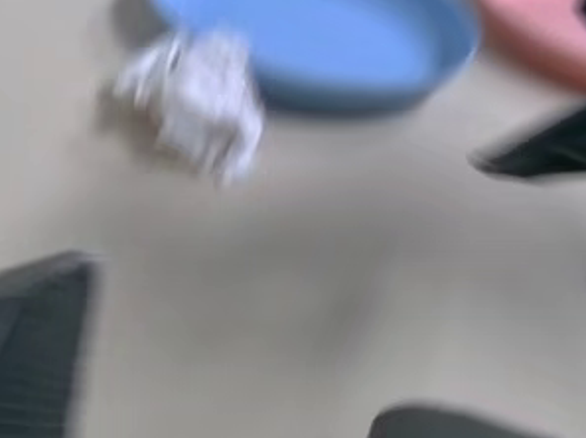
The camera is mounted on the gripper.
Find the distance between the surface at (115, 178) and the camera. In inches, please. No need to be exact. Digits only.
13
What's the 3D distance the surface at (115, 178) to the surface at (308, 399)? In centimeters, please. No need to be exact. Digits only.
13
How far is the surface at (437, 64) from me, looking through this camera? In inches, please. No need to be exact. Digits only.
18
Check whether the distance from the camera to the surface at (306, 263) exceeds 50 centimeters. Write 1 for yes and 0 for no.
0
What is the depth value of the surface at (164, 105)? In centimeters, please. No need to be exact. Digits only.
34
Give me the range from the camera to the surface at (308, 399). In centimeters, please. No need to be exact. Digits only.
26
